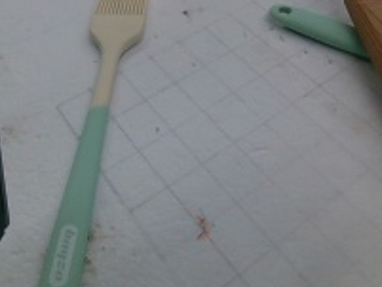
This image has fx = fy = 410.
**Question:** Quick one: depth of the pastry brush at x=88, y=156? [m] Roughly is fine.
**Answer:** Its depth is about 0.19 m.

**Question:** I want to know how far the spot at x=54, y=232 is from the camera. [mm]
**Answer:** Depth: 166 mm.

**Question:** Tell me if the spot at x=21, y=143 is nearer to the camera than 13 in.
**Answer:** yes

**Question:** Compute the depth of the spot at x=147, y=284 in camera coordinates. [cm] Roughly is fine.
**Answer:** Somewhere near 16 cm.

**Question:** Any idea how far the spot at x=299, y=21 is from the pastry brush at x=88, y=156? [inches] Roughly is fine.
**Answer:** My estimate is 6 in.

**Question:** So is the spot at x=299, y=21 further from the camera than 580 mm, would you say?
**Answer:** no

